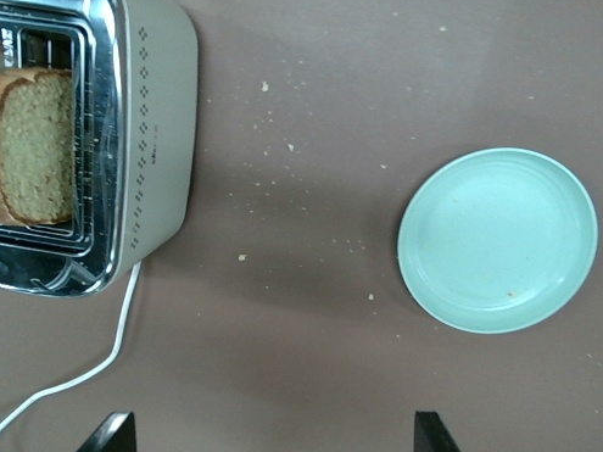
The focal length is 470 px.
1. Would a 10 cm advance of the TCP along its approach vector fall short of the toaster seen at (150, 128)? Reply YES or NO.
YES
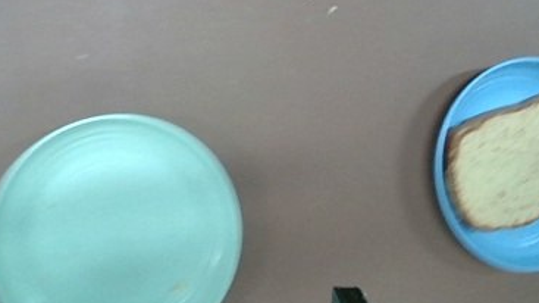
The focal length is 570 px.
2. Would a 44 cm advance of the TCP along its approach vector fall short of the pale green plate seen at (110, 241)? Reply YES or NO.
NO
